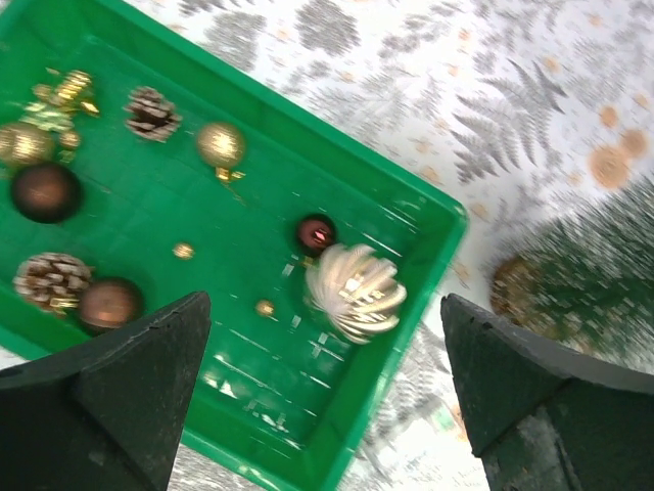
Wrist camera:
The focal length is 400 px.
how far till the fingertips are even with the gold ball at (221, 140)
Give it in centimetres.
18.6 centimetres
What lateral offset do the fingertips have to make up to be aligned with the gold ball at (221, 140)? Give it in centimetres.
left by 8.4 centimetres
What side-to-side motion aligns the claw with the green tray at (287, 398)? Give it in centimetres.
left by 3.2 centimetres
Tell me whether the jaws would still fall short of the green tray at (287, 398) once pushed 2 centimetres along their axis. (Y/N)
Y
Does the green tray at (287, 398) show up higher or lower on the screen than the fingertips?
lower
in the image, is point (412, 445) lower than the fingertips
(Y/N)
Y
